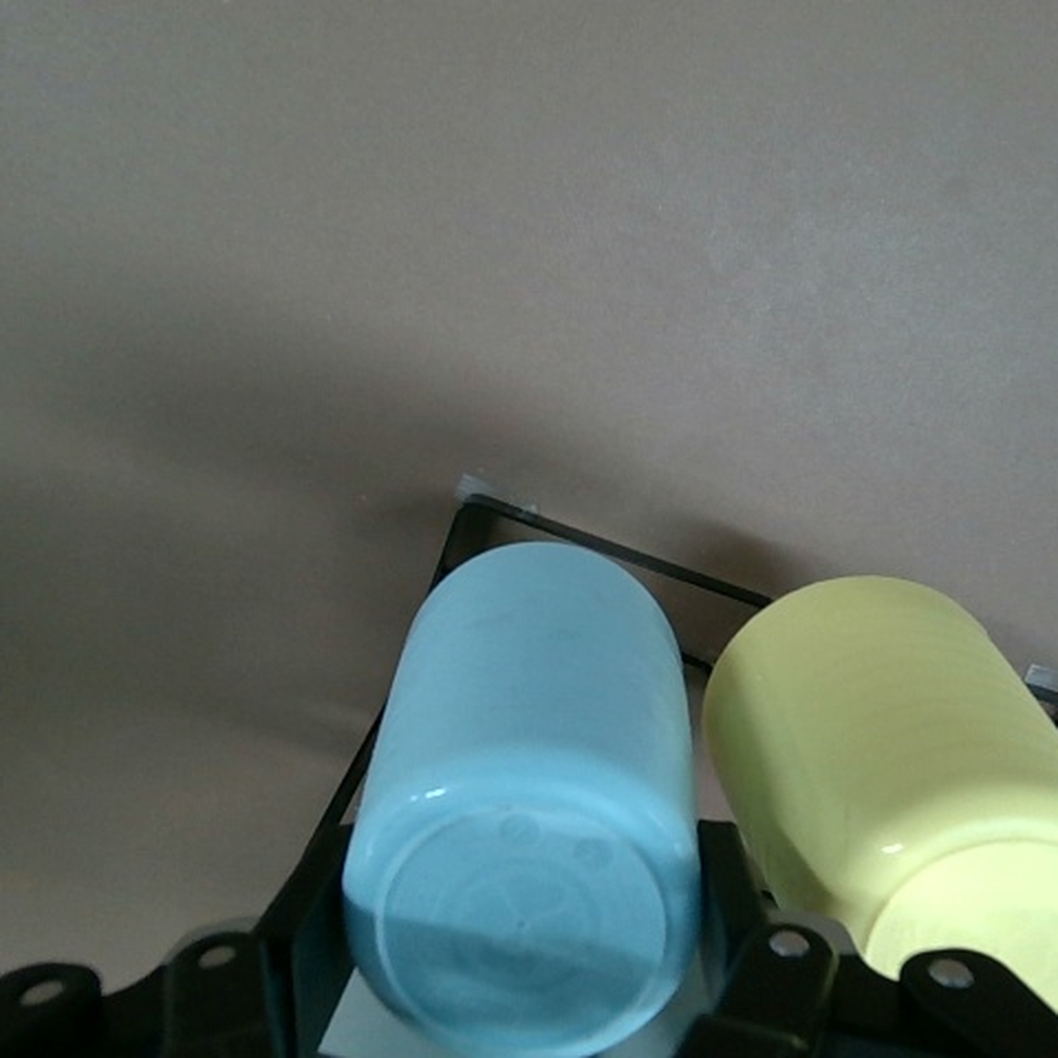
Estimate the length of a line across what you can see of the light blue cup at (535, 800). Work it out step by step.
Physical span ≈ 5.3 cm
Edges: (362, 800), (693, 800)
Span in the image = 693 - 362 = 331 px
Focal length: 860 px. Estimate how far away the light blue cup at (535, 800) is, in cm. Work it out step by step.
Distance from the camera = focal length × physical span / span in the image = 860 × 5.3 / 331 = 13.8 cm
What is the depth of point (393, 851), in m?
0.127
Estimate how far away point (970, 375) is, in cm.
27.8
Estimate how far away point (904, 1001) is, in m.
0.104
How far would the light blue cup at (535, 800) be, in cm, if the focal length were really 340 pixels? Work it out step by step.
Distance from the camera = focal length × physical span / span in the image = 340 × 5.3 / 331 = 5.4 cm
